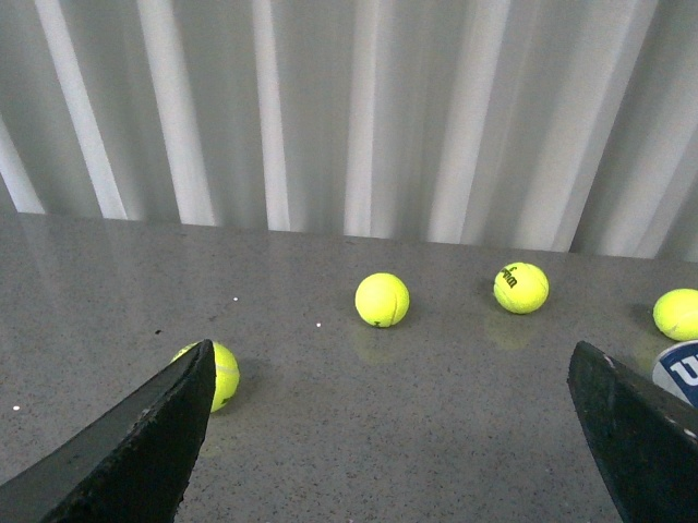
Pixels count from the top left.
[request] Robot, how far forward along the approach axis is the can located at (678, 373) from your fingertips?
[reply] 21.0 cm
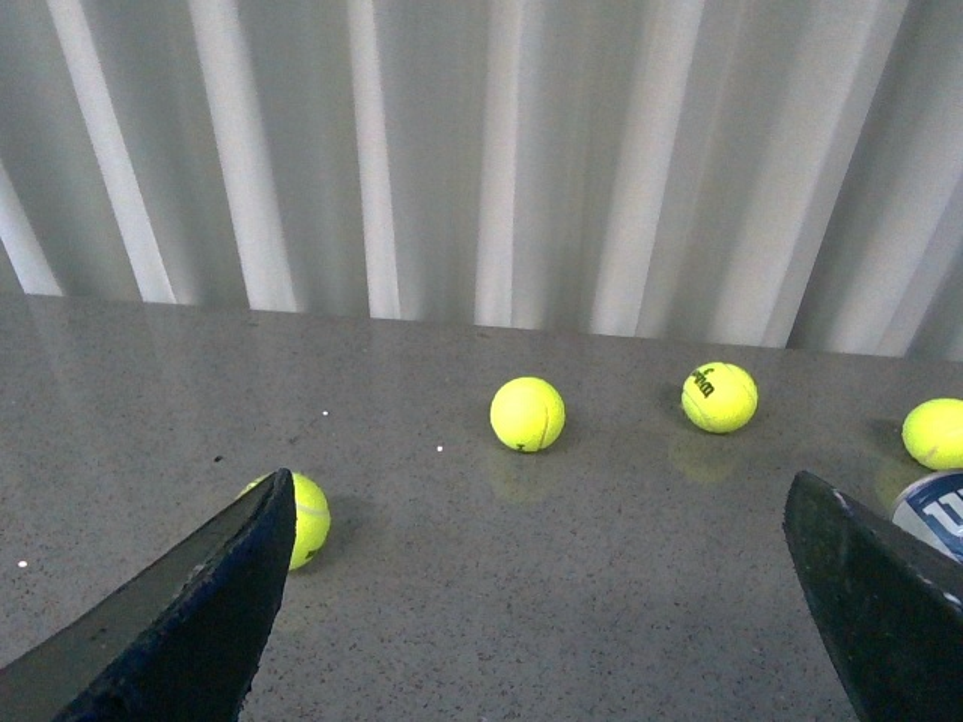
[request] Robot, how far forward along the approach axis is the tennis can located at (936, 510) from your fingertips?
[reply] 20.7 cm
